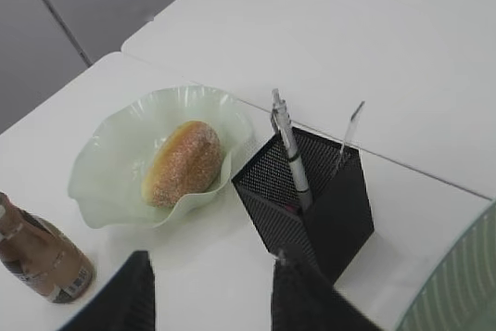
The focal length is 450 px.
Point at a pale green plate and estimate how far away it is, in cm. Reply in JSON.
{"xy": [111, 166], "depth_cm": 56.8}
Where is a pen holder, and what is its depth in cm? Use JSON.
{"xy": [331, 231], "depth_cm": 35.0}
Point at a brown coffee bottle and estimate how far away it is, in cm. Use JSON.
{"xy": [31, 247], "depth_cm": 42.1}
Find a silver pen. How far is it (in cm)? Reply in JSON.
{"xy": [280, 117], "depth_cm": 36.5}
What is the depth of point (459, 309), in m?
0.312
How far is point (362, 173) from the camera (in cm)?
35.2
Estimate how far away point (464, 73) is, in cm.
49.5
